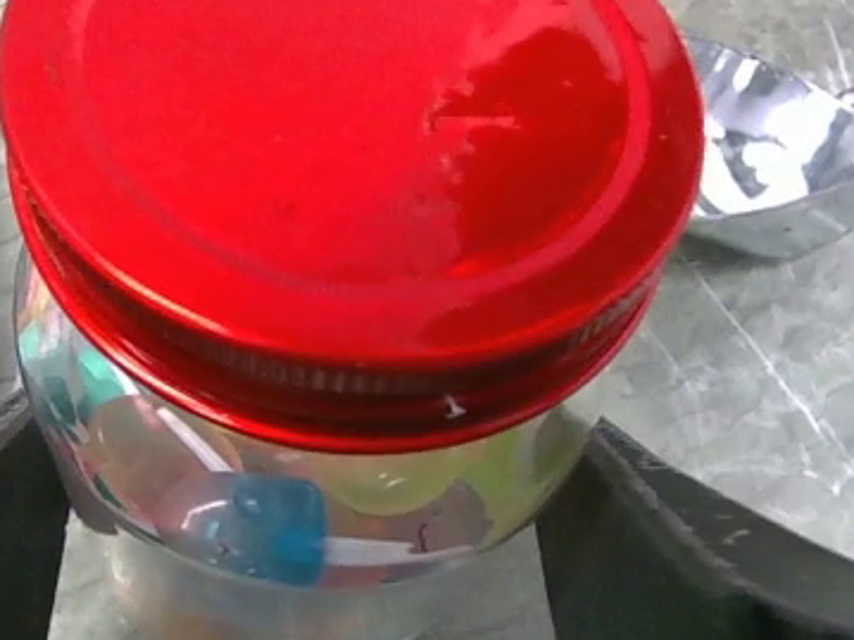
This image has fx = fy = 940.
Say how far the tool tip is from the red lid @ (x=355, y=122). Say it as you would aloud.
eight centimetres
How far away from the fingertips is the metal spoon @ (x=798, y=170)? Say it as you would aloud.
sixteen centimetres
